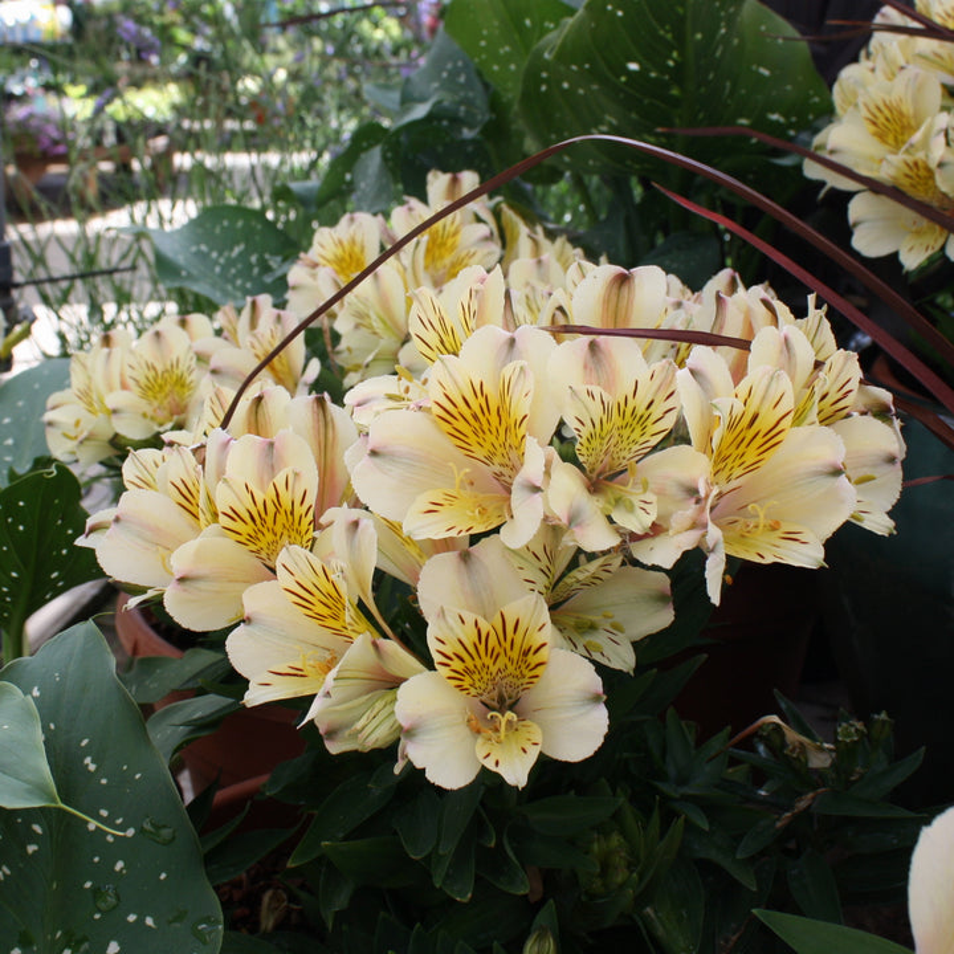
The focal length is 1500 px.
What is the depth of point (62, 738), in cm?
49.6
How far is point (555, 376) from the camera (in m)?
0.44
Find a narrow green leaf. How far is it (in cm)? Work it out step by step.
Pixel: (341, 815)
Endpoints: (289, 861), (391, 787)
Span in the image = sqrt((391 - 289)^2 + (861 - 787)^2) = 126 px
Physical span: about 4.1 cm
Distance from the camera = focal length * physical span / span in the image = 1500 * 4.1 / 126 = 48.8 cm
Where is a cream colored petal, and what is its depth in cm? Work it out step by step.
Pixel: (403, 463)
Endpoints: (351, 481), (452, 444)
Span in the image = sqrt((452 - 351)^2 + (481 - 444)^2) = 108 px
Physical span: about 3.2 cm
Distance from the camera = focal length * physical span / span in the image = 1500 * 3.2 / 108 = 44.4 cm
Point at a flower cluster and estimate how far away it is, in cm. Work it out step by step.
Pixel: (494, 488)
Endpoints: (110, 574), (885, 395)
Span in the image = sqrt((885 - 110)^2 + (574 - 395)^2) = 795 px
Physical span: about 23.7 cm
Distance from the camera = focal length * physical span / span in the image = 1500 * 23.7 / 795 = 44.7 cm
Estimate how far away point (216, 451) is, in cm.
46.6
